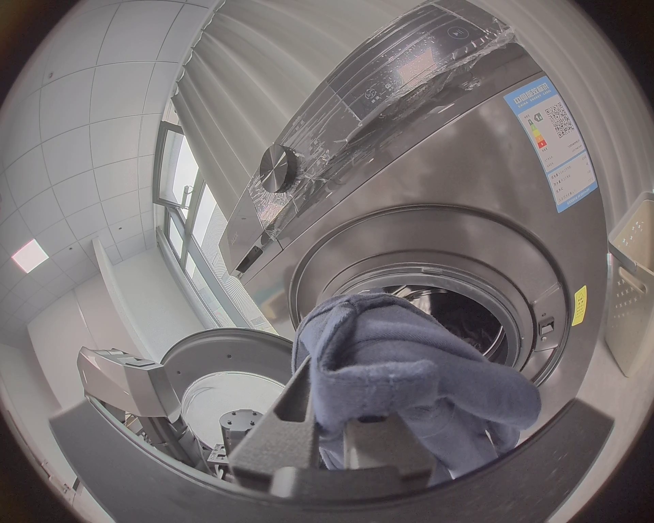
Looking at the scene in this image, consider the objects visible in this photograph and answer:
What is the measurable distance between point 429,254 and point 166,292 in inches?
167.47

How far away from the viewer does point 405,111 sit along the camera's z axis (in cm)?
11.4

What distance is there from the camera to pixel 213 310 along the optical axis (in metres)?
2.81

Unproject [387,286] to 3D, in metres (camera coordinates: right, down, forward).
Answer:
(0.071, 0.031, 0.206)

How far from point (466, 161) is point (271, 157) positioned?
20.4 centimetres

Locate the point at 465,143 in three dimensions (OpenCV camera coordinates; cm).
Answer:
(11.2, -9.6, 10.5)

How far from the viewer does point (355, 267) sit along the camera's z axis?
226mm

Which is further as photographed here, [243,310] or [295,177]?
[243,310]

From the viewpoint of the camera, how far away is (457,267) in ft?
0.53

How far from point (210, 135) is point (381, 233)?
4.741 ft

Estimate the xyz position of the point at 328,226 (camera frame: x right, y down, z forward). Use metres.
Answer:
(0.001, -0.040, 0.207)

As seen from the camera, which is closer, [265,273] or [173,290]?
[265,273]

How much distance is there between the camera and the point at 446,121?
10.4cm

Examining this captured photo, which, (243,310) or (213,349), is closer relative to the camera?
(213,349)

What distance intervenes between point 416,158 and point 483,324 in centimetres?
39.5

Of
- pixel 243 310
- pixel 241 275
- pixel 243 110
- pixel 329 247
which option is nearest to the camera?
pixel 329 247

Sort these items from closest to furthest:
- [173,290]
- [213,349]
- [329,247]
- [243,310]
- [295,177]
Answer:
[295,177] < [329,247] < [213,349] < [243,310] < [173,290]

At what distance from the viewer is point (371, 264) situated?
0.699 feet

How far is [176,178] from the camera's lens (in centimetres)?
190.0

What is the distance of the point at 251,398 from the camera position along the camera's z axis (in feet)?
0.88

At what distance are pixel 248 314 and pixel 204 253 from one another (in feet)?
3.61

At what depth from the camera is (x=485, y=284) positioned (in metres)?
0.15

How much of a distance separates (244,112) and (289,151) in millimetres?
995
